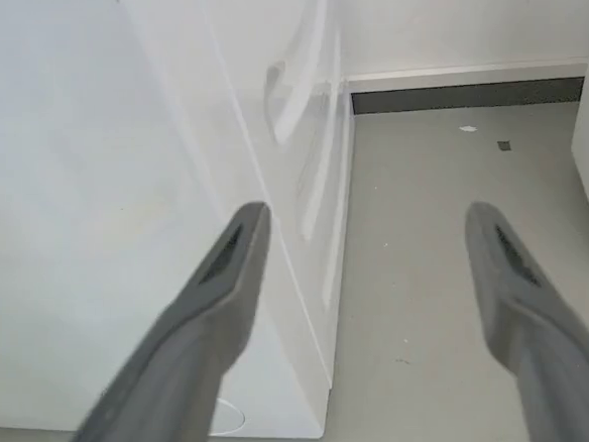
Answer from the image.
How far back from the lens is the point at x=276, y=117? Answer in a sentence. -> The estimated depth of the point at x=276, y=117 from the camera is 12.9 in.
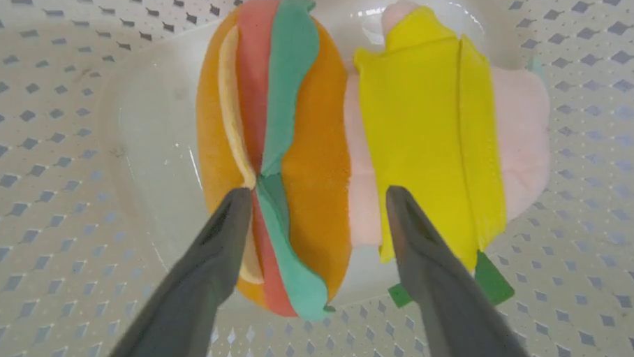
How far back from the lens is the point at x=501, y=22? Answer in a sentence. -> The estimated depth of the point at x=501, y=22 from the camera is 7.3 in.
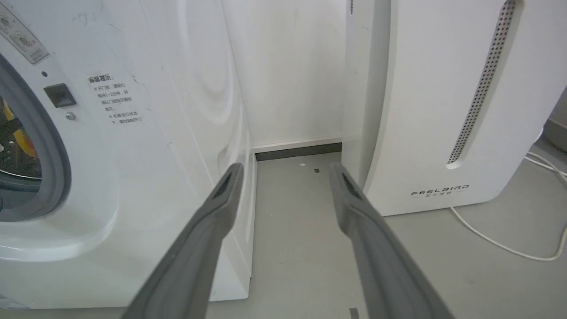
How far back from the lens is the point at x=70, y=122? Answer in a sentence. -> The estimated depth of the point at x=70, y=122 from the camera is 8.9 in.
